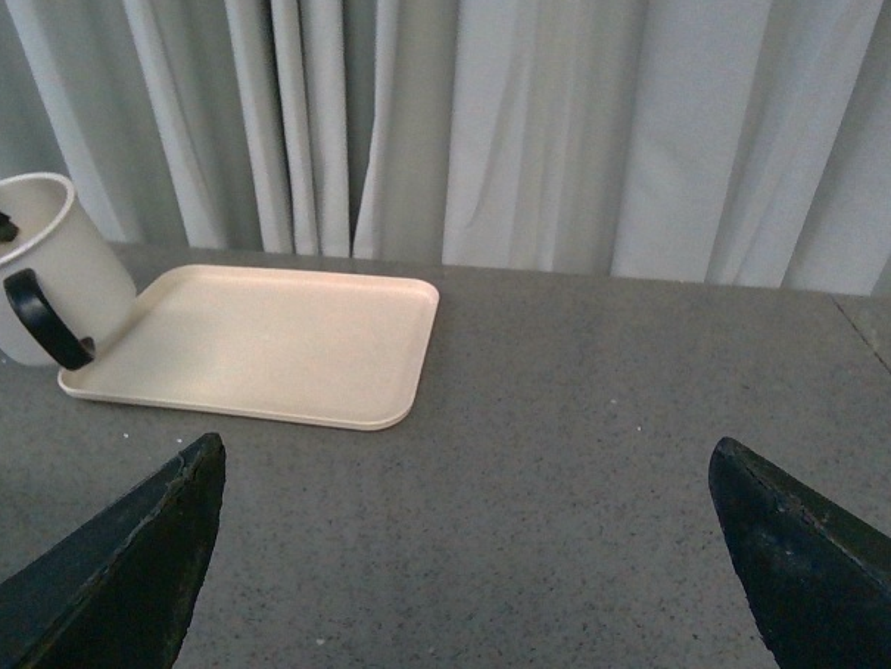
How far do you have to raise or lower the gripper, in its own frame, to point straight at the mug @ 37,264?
9.0cm down
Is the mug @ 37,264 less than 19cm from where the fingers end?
No
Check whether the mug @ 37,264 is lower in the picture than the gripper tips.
No
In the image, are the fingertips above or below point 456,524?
Above
